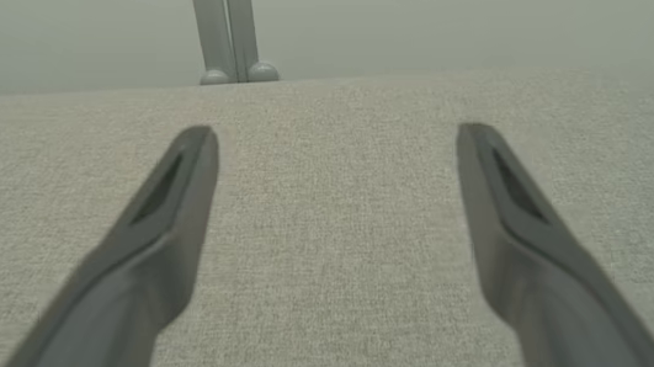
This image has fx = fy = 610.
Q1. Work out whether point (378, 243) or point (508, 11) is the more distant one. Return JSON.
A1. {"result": "point (508, 11)"}

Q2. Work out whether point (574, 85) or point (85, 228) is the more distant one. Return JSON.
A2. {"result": "point (574, 85)"}

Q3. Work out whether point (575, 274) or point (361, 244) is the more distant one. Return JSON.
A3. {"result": "point (361, 244)"}

